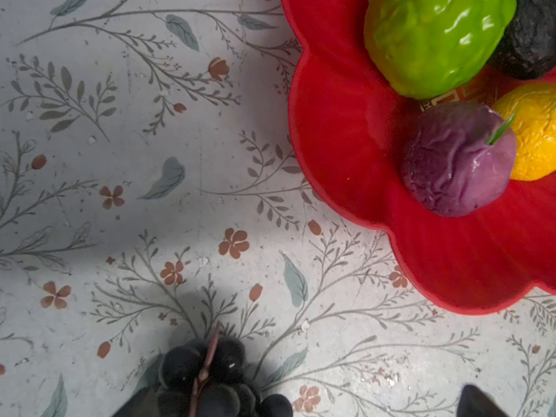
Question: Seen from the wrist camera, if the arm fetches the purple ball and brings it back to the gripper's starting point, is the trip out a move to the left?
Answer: no

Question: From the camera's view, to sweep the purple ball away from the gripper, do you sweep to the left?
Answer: no

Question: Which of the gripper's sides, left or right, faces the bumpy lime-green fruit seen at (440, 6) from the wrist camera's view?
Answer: right

